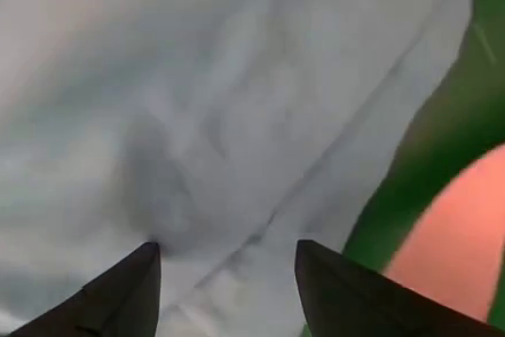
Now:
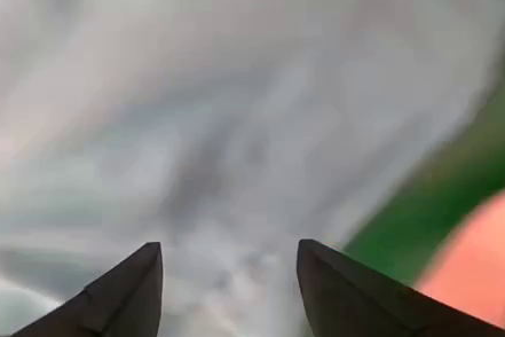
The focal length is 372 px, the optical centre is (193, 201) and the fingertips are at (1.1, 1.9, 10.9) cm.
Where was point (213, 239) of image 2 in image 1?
[186, 237]
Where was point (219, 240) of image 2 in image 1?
[192, 239]
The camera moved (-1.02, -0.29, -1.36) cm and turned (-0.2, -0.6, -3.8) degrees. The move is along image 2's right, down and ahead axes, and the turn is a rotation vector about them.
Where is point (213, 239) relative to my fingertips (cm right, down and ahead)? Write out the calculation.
In image 1: (186, 237)
Lens distortion: small
Corrected for the turn = (186, 237) rotated by (0.2, 0.6, 3.8) degrees = (188, 235)
Parallax in x = 188 − 213 = -25 px
Pixels from centre = 188 − 193 = -5 px
Depth = (focal length × move right − pixels from centre × move ahead) ÷ parallax = (372 × (-1.02) − (-5) × (-1.36)) ÷ (-25) = (-379.44 − 6.8) ÷ (-25) = -386.24 ÷ (-25) = 15.4 cm
Right of the camera = (x − centre x) × depth ÷ focal length = (213 − 193) × 15.4 ÷ 372 = 0.8 cm
Down from the camera = (y − centre y) × depth ÷ focal length = (239 − 201) × 15.4 ÷ 372 = 1.6 cm
Offset = (right, down, depth) − fingertips = (0.8, 1.6, 15.4) − (1.1, 1.9, 10.9) = (-0.3, -0.3, 4.5) cm
Would the fingertips close on that exact spot? no
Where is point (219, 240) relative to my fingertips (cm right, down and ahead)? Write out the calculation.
In image 1: (192, 239)
Lens distortion: small
Corrected for the turn = (192, 239) rotated by (0.2, 0.6, 3.8) degrees = (193, 238)
Parallax in x = 193 − 219 = -26 px
Pixels from centre = 193 − 193 = 0 px
Depth = (focal length × move right − pixels from centre × move ahead) ÷ parallax = (372 × (-1.02) − 0 × (-1.36)) ÷ (-26) = (-379.44 − 0) ÷ (-26) = -379.44 ÷ (-26) = 14.6 cm
Right of the camera = (x − centre x) × depth ÷ focal length = (219 − 193) × 14.6 ÷ 372 = 1.0 cm
Down from the camera = (y − centre y) × depth ÷ focal length = (240 − 201) × 14.6 ÷ 372 = 1.5 cm
Offset = (right, down, depth) − fingertips = (1.0, 1.5, 14.6) − (1.1, 1.9, 10.9) = (-0.1, -0.4, 3.7) cm
Would the fingertips close on that exact spot? no
